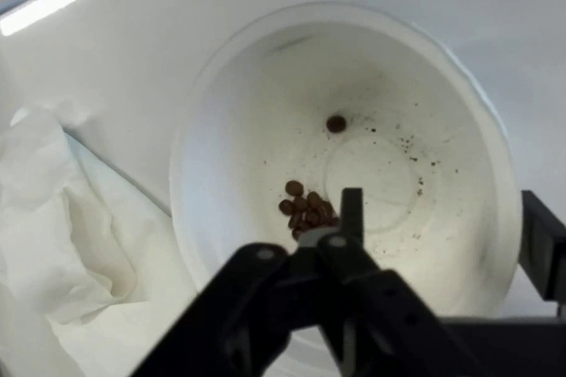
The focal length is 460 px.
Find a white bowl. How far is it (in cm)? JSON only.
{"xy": [325, 59], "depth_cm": 17.9}
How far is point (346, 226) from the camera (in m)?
0.135
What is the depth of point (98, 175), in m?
0.298
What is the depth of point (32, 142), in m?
0.303
